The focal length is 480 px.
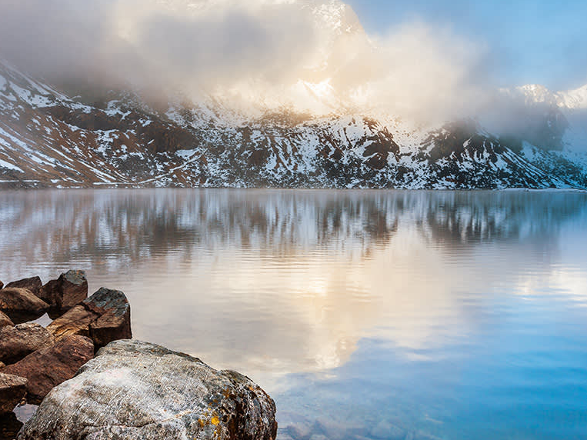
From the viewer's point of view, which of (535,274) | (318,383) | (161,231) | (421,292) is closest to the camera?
(318,383)

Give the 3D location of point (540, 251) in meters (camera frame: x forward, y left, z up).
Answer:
(44.13, -21.93, -2.78)

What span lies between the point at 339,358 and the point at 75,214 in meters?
70.4

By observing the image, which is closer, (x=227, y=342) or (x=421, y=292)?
(x=227, y=342)

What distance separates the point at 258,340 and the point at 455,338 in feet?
24.7

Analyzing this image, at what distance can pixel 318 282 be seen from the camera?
28530mm

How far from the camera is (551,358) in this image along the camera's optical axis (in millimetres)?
17184

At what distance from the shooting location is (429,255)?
40.4 meters

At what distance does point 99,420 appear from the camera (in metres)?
6.95

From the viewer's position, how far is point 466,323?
21031mm

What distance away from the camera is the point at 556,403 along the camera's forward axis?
1357 cm

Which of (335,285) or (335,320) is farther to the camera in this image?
(335,285)

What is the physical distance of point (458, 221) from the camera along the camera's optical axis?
77167 mm

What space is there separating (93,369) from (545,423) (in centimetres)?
1090

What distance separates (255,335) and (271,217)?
5959 cm

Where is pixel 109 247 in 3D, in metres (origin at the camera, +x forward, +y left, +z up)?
(40.95, 15.91, -2.38)

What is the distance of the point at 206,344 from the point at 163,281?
1182 centimetres

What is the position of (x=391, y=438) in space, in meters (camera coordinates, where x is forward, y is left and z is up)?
(11.33, -2.25, -5.07)

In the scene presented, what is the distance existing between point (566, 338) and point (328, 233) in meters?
36.9

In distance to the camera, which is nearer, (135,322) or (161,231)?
(135,322)

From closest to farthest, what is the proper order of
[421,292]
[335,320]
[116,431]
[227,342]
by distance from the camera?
[116,431] → [227,342] → [335,320] → [421,292]

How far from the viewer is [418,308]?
76.9 feet

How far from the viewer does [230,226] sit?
61332 millimetres
